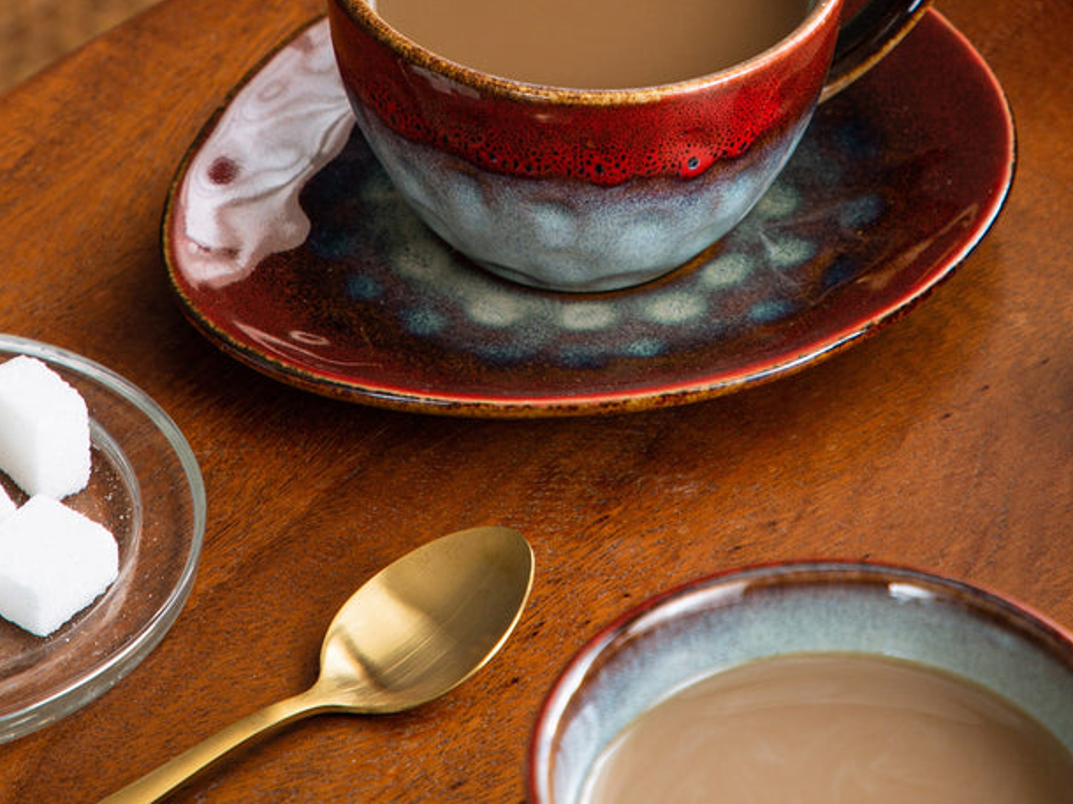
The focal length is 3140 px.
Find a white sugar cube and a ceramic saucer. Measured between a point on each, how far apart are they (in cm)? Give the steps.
White sugar cube: pixel (41, 565), depth ≈ 49.9 cm
Ceramic saucer: pixel (535, 350), depth ≈ 53.7 cm
Offset in the image plane ≈ 8.3 cm
Depth offset = 53.7 - 49.9 = 3.8 cm
Distance = sqrt(offset in the image plane^2 + depth offset^2) = sqrt(8.3^2 + 3.8^2) = 9.1 cm
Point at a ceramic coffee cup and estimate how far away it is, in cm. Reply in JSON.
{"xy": [637, 138], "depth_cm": 51.5}
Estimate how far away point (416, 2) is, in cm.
54.7
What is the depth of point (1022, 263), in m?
0.575
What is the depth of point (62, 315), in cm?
56.0
